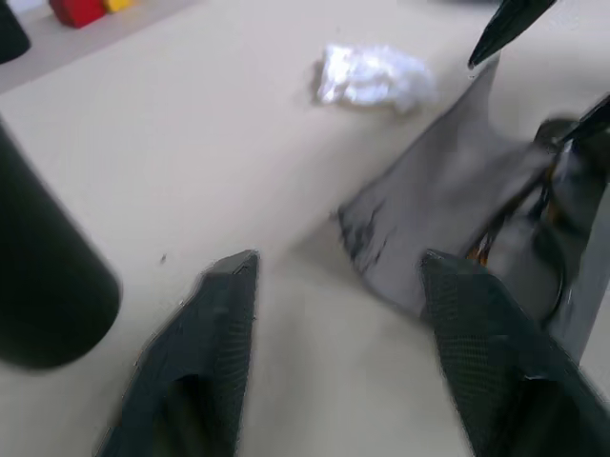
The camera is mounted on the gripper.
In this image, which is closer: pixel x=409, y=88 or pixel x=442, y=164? Pixel x=442, y=164
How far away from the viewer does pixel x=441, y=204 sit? 203 mm
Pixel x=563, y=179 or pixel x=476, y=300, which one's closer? Pixel x=476, y=300
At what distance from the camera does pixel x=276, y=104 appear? 286 mm
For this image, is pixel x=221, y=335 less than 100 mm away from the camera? Yes
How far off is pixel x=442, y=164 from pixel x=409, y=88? 80 mm
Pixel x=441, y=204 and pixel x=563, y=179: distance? 61 mm
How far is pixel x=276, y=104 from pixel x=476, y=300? 245 mm
